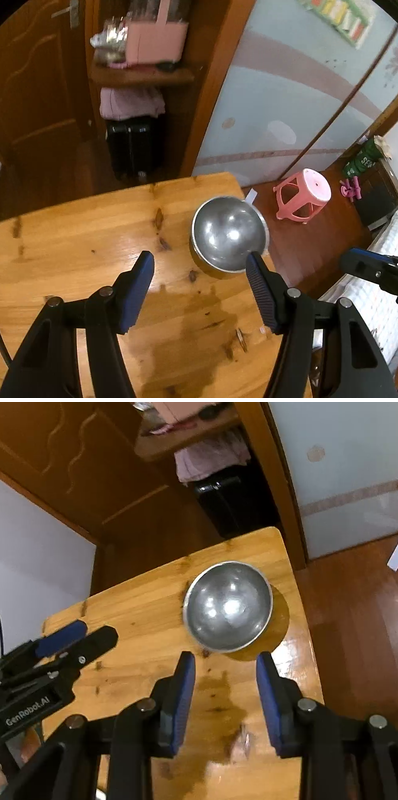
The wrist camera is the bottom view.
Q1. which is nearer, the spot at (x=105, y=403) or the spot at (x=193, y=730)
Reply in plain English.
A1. The spot at (x=193, y=730) is the nearer one.

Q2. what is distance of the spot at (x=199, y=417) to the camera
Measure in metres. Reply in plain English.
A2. Around 0.493 metres.

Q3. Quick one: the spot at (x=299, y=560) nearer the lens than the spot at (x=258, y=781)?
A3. No.

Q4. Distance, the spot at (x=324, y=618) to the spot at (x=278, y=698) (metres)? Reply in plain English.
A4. The distance is about 0.916 metres.

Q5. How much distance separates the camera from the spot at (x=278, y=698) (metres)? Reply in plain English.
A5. The spot at (x=278, y=698) sits about 0.083 metres away.

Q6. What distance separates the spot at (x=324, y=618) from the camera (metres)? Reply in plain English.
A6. Roughly 0.871 metres from the viewpoint.

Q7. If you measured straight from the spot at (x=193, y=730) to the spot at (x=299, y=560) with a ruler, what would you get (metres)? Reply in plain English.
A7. Around 0.809 metres, point to point.

